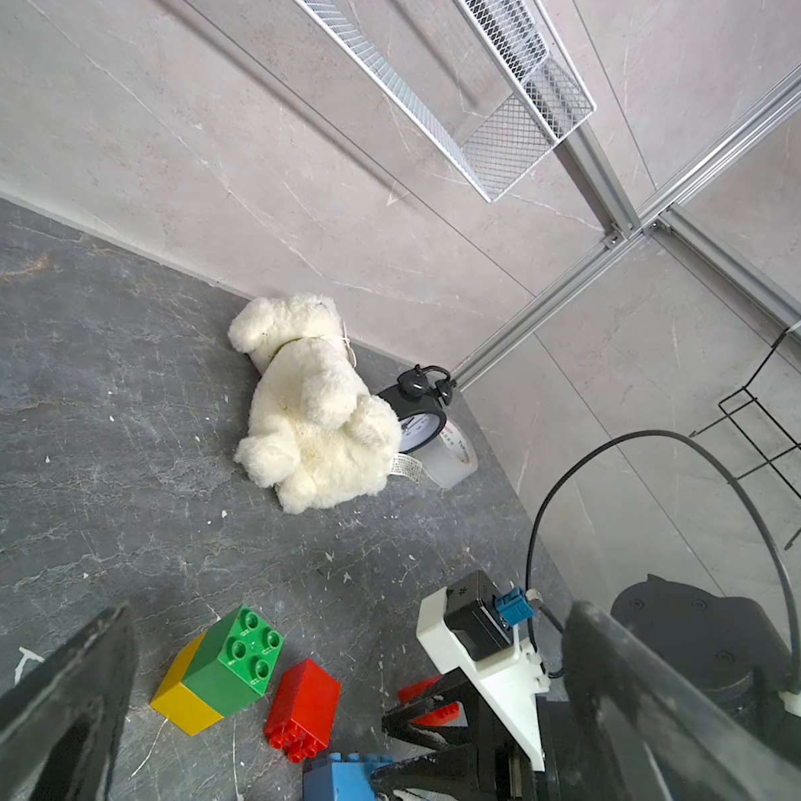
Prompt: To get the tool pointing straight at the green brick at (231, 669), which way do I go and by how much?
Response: left by 6.0 cm, down by 13.9 cm

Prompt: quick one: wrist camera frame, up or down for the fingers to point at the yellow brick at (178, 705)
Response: down

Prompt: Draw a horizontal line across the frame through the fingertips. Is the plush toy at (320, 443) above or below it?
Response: above

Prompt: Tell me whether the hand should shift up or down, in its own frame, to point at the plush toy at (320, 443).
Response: down

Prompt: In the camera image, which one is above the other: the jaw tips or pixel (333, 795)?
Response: the jaw tips

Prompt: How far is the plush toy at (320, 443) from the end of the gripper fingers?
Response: 32.7 cm

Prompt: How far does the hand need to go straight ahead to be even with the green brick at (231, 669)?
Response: 8.1 cm

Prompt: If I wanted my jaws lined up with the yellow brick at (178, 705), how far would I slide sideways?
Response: left by 9.7 cm

